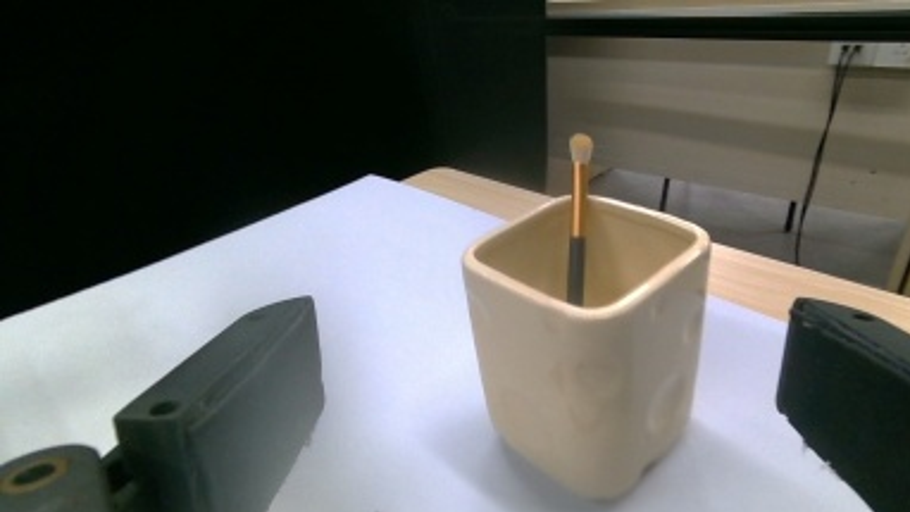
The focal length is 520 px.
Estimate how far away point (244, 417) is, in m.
0.068
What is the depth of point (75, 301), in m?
0.445
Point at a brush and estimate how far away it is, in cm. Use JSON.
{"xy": [577, 215], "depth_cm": 23.9}
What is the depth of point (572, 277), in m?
0.242
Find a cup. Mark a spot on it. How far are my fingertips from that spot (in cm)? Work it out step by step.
Where the fingertips would meet: at (545, 324), depth ≈ 11.2 cm
Cup: at (577, 358), depth ≈ 18.3 cm
Forward = object depth − fingertip depth = 18.3 − 11.2 = 7.1 cm
Right of the fingertips ≈ 1.7 cm
Down from the fingertips ≈ 1.7 cm
Total distance = √(forward² + right² + down²) = √(7.1² + 1.7² + 1.7²) = 7.5 cm
